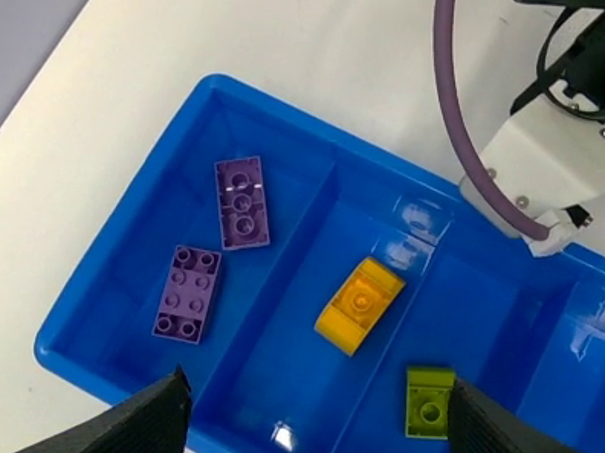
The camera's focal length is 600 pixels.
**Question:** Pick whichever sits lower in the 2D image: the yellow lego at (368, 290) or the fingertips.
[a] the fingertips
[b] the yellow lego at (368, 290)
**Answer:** a

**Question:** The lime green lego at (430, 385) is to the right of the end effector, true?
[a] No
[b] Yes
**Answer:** b

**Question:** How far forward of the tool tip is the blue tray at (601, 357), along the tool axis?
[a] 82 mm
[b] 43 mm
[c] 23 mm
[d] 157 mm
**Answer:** d

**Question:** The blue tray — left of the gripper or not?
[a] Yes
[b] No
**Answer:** b

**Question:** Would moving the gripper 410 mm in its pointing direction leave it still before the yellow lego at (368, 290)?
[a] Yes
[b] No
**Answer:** b

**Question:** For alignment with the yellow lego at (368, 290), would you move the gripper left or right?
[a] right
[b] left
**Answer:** a

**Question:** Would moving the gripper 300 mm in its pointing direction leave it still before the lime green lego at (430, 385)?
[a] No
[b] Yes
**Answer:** a

